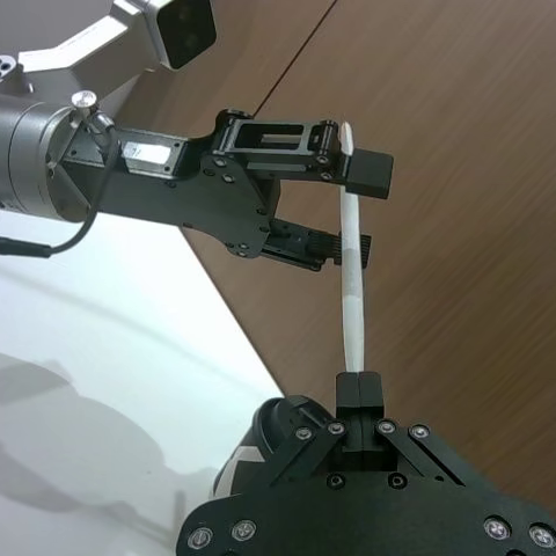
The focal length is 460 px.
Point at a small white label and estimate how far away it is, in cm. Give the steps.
Pixel: (139, 151)
Endpoints: (123, 151), (169, 155)
Apparent span = √((169 - 123)² + (155 - 151)²) = 46 px
Real span ≈ 2.2 cm
Depth = focal length · real span / apparent span = 460 · 2.2 / 46 = 22.0 cm
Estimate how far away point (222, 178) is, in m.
0.197
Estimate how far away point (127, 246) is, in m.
0.616
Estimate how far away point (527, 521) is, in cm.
10.2
